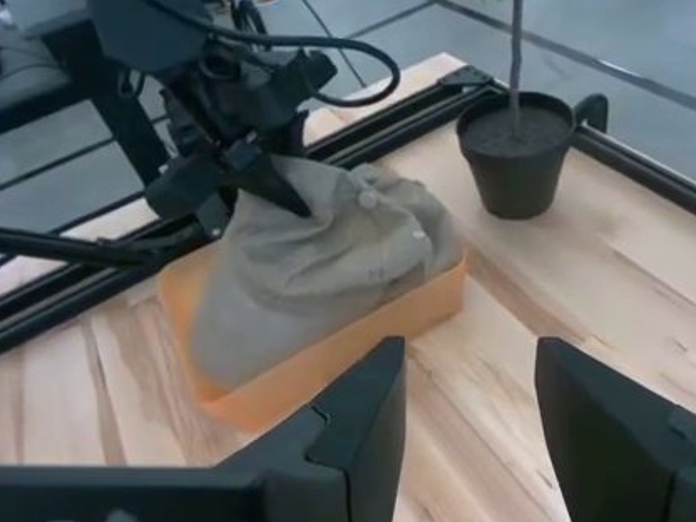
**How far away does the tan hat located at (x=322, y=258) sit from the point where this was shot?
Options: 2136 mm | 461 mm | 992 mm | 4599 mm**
461 mm

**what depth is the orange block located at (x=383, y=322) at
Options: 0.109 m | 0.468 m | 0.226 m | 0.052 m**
0.468 m

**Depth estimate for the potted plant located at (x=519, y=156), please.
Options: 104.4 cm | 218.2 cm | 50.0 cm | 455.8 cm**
50.0 cm

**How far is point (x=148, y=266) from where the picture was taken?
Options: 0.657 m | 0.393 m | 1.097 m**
0.657 m

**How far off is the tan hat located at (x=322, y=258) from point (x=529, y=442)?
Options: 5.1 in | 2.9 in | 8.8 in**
8.8 in

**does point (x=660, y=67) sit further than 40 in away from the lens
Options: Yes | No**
Yes

